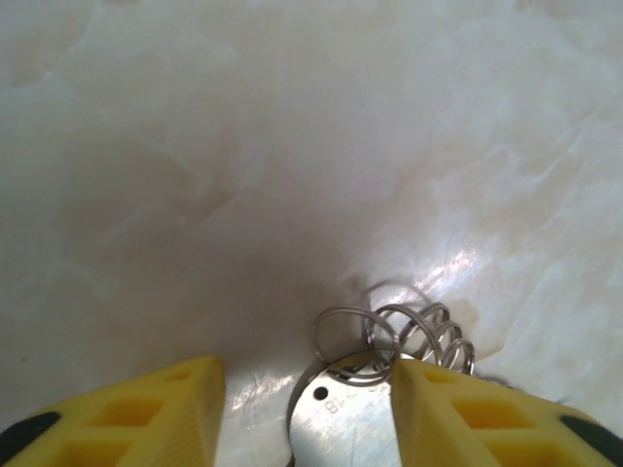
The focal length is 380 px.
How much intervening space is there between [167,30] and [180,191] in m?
0.033

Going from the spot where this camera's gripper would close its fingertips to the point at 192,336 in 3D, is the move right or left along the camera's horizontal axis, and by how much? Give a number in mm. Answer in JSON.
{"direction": "left", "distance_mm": 28}

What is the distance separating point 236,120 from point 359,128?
3.0 centimetres

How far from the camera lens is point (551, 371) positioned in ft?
0.415

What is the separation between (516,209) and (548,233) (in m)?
0.015

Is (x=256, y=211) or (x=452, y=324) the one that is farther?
(x=452, y=324)

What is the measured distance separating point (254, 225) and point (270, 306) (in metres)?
0.021

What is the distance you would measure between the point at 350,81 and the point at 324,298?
5.4cm

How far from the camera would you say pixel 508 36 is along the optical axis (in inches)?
3.88

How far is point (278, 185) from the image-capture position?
91 mm

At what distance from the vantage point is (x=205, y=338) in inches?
3.68

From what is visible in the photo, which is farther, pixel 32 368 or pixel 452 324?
pixel 452 324

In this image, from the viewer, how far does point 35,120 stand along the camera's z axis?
7.6 centimetres

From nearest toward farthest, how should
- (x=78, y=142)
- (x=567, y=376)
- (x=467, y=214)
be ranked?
(x=78, y=142) < (x=467, y=214) < (x=567, y=376)

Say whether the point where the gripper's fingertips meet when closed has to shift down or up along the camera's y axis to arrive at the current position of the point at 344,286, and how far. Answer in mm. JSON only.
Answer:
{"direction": "up", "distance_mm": 21}

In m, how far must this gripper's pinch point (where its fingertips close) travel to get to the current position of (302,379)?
0.010

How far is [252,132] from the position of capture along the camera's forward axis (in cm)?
8.7

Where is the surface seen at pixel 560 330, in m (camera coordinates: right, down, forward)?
(0.084, 0.031, 0.124)

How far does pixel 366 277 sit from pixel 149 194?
0.057 meters

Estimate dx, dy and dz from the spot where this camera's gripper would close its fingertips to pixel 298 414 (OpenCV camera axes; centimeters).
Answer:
(-0.3, 1.4, 1.0)

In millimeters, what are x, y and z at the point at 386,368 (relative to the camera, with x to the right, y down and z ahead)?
(23, 37, 108)

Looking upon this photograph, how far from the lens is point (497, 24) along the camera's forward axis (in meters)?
0.097

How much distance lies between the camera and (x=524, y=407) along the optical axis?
6.7 cm

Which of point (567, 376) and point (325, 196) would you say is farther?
point (567, 376)

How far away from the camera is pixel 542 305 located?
0.393 feet

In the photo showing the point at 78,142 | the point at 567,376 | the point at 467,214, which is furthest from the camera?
the point at 567,376

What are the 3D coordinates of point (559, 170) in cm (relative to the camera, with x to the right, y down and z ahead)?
(7.5, -1.9, 11.1)
